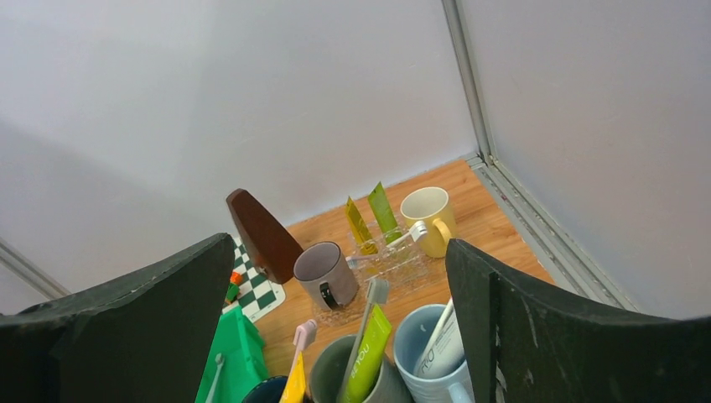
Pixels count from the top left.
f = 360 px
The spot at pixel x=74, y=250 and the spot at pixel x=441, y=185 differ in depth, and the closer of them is the spot at pixel x=441, y=185.
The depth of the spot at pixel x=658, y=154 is 33.4 centimetres.
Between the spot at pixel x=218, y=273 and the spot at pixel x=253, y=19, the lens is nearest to the spot at pixel x=218, y=273.
